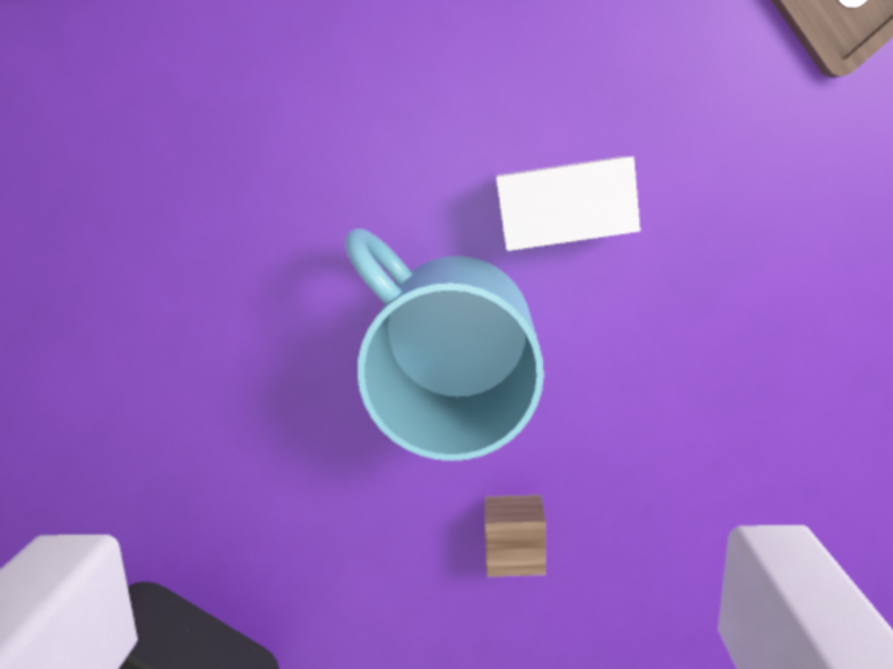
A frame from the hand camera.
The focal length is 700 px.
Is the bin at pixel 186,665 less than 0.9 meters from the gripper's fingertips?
Yes
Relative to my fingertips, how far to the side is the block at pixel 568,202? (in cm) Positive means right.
5.3
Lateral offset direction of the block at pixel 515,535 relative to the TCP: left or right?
right
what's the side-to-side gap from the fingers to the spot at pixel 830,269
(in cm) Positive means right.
21.1
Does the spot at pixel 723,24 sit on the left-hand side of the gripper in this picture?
No
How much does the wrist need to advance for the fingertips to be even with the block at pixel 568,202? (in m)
0.262
